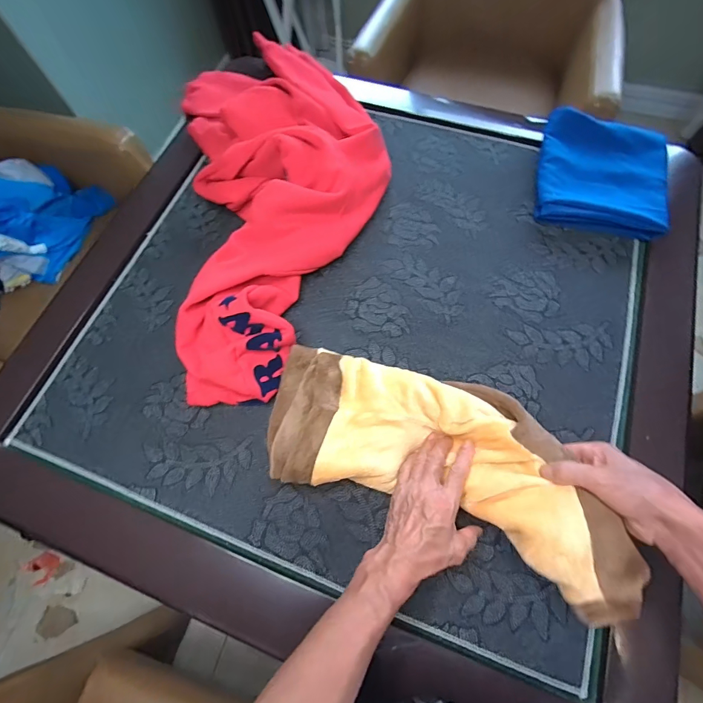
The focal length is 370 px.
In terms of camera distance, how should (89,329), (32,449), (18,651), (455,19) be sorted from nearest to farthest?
(32,449)
(89,329)
(18,651)
(455,19)

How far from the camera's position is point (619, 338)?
0.536m

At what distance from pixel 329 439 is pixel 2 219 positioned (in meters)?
0.953

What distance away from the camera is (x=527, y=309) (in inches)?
22.11

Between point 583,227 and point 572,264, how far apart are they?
6.9 centimetres

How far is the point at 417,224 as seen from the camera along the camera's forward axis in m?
0.618

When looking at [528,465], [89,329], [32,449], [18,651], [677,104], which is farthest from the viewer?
[677,104]

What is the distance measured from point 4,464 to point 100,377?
0.148m

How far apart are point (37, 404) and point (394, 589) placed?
0.530 meters

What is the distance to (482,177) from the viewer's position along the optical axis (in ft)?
2.107

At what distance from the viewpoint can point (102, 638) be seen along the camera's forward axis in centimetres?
70.4

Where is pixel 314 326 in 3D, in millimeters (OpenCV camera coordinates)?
(-56, -38, 562)

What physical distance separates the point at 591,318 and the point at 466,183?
0.992ft

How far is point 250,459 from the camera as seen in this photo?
0.498m

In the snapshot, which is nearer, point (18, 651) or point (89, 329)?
point (89, 329)

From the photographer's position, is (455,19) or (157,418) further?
(455,19)

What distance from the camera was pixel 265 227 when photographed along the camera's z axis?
531mm

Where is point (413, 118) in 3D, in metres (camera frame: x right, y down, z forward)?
(0.115, -0.434, 0.691)

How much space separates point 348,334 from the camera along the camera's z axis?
1.829ft

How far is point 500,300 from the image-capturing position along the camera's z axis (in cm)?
56.7

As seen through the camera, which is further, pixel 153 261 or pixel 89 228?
pixel 89 228

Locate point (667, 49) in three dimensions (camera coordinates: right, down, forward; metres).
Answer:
(1.175, -1.123, 1.380)

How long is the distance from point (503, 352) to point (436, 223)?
241 millimetres
